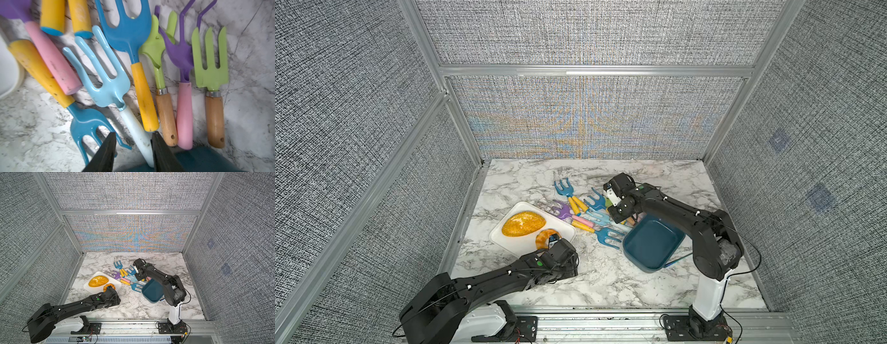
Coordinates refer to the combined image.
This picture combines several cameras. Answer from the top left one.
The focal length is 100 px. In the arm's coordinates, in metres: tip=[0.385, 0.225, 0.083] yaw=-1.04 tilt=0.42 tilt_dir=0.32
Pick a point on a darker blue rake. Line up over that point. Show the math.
Darker blue rake: pixel (87, 126)
Where the gripper would land: (131, 115)
Offset right in the image ≈ -0.069 m
Offset up in the image ≈ -0.019 m
Image right, in the arm's axes = (cos(yaw), sin(yaw)) = (cos(-1.04), sin(-1.04)) = (0.506, -0.862)
Image up, in the arm's axes = (-sin(yaw), cos(yaw)) = (0.862, 0.506)
Move = offset right * image right + offset up * image up = -0.069 * (0.506, -0.862) + (-0.019) * (0.862, 0.506) = (-0.051, 0.050) m
New position = tip + move = (0.385, 0.225) + (-0.051, 0.050) = (0.334, 0.275) m
Distance to move = sqrt((-0.051)^2 + 0.050^2) = 0.071 m
Lined up before moving (within 0.02 m)? 0.071 >= 0.02, so no
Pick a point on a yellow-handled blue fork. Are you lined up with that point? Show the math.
Yellow-handled blue fork: pixel (142, 92)
Where the gripper would land: (131, 115)
Offset right in the image ≈ 0.017 m
Offset up in the image ≈ 0.035 m
Image right, in the arm's axes = (cos(yaw), sin(yaw)) = (cos(-1.04), sin(-1.04)) = (0.506, -0.862)
Image up, in the arm's axes = (-sin(yaw), cos(yaw)) = (0.862, 0.506)
Move = offset right * image right + offset up * image up = 0.017 * (0.506, -0.862) + 0.035 * (0.862, 0.506) = (0.039, 0.003) m
New position = tip + move = (0.385, 0.225) + (0.039, 0.003) = (0.424, 0.228) m
Distance to move = sqrt(0.039^2 + 0.003^2) = 0.039 m
Lined up (within 0.02 m)? 0.039 >= 0.02, so no
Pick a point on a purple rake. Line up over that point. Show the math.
Purple rake: pixel (180, 56)
Where the gripper would land: (131, 115)
Offset right in the image ≈ 0.077 m
Offset up in the image ≈ 0.088 m
Image right, in the arm's axes = (cos(yaw), sin(yaw)) = (cos(-1.04), sin(-1.04)) = (0.506, -0.862)
Image up, in the arm's axes = (-sin(yaw), cos(yaw)) = (0.862, 0.506)
Move = offset right * image right + offset up * image up = 0.077 * (0.506, -0.862) + 0.088 * (0.862, 0.506) = (0.115, -0.022) m
New position = tip + move = (0.385, 0.225) + (0.115, -0.022) = (0.500, 0.203) m
Distance to move = sqrt(0.115^2 + (-0.022)^2) = 0.117 m
Lined up before moving (within 0.02 m)? 0.117 >= 0.02, so no
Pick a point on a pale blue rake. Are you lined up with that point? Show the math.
Pale blue rake: pixel (110, 89)
Where the gripper would land: (131, 115)
Offset right in the image ≈ -0.033 m
Offset up in the image ≈ 0.038 m
Image right, in the arm's axes = (cos(yaw), sin(yaw)) = (cos(-1.04), sin(-1.04)) = (0.506, -0.862)
Image up, in the arm's axes = (-sin(yaw), cos(yaw)) = (0.862, 0.506)
Move = offset right * image right + offset up * image up = -0.033 * (0.506, -0.862) + 0.038 * (0.862, 0.506) = (0.016, 0.048) m
New position = tip + move = (0.385, 0.225) + (0.016, 0.048) = (0.401, 0.273) m
Distance to move = sqrt(0.016^2 + 0.048^2) = 0.051 m
Lined up (within 0.02 m)? 0.051 >= 0.02, so no
